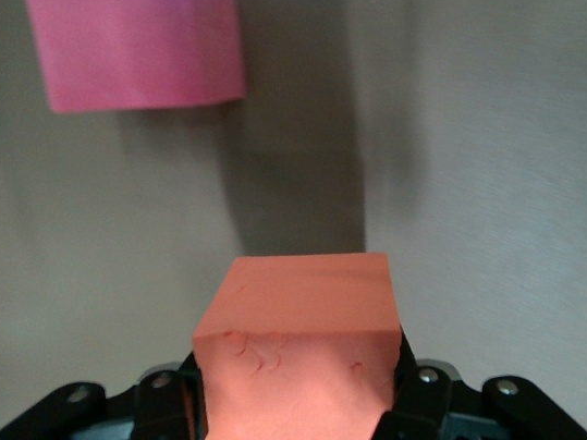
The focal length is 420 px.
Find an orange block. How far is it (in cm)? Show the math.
Pixel: (300, 335)
Edges: (194, 346), (399, 346)
Span in pixels = 399 − 194 = 205 px
Physical span ≈ 5.7 cm
Depth = focal length × physical span ÷ span in pixels = 420 × 5.7 ÷ 205 = 11.7 cm
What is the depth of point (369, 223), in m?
0.215
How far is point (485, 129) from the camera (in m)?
0.194
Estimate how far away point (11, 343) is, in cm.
28.1
